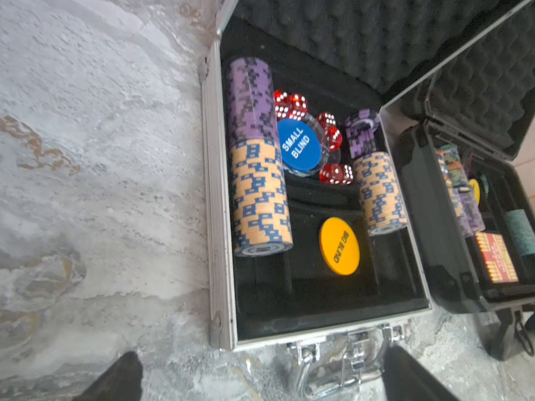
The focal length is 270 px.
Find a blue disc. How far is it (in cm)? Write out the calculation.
Pixel: (301, 149)
Opposite edges: (297, 120), (304, 171)
Span in the image = √((304 - 297)² + (171 - 120)²) = 51 px
Physical span ≈ 4.4 cm
Distance = focal length · physical span / span in the image = 270 · 4.4 / 51 = 23.3 cm
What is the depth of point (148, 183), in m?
0.179
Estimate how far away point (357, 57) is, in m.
0.254
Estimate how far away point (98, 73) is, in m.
0.185
